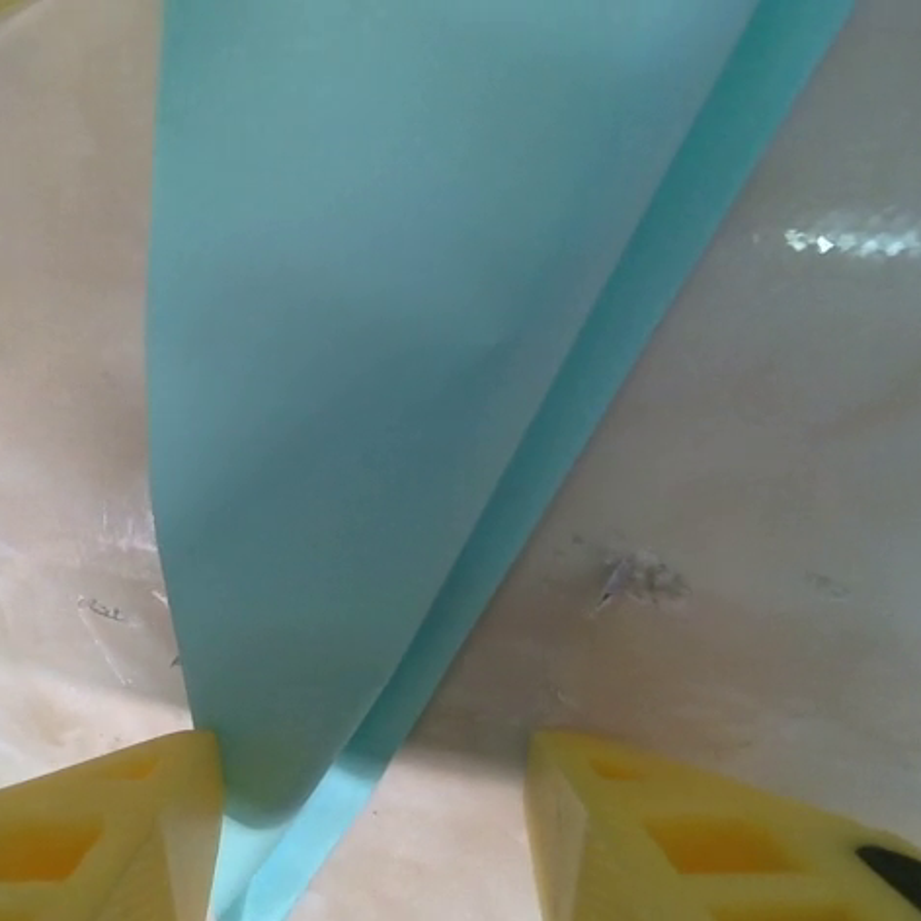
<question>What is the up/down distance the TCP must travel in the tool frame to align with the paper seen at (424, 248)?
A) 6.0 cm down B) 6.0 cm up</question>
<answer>B</answer>
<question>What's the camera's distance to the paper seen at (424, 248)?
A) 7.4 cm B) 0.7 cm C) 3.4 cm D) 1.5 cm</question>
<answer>A</answer>
